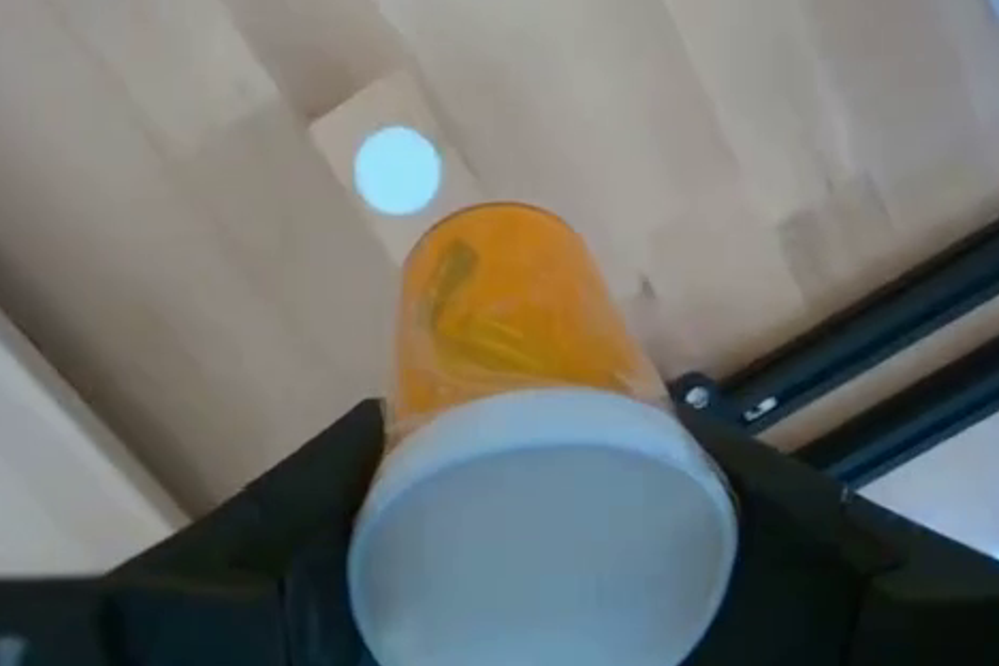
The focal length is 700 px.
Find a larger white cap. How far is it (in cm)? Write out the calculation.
Position in the image: (545, 545)
Opposite edges: (353, 541), (735, 541)
Apparent size = 735 - 353 = 382 px
Real size: about 4.2 cm
Depth = focal length * real size / apparent size = 700 * 4.2 / 382 = 7.7 cm
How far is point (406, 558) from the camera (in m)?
0.073
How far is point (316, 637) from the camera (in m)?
0.066
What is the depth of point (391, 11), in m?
0.251
